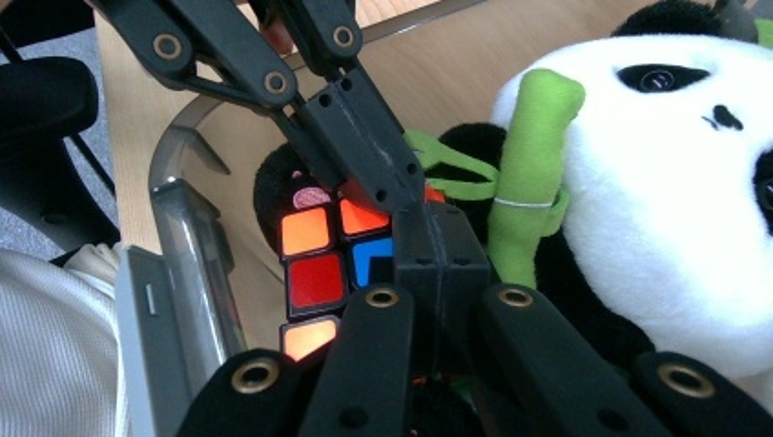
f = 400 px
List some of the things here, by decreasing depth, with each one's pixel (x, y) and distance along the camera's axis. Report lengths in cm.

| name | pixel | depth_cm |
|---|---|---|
| black office chair | [44, 102] | 35.0 |
| white cloth | [61, 368] | 24.8 |
| panda plush toy | [631, 188] | 11.7 |
| rubik's cube | [332, 250] | 11.6 |

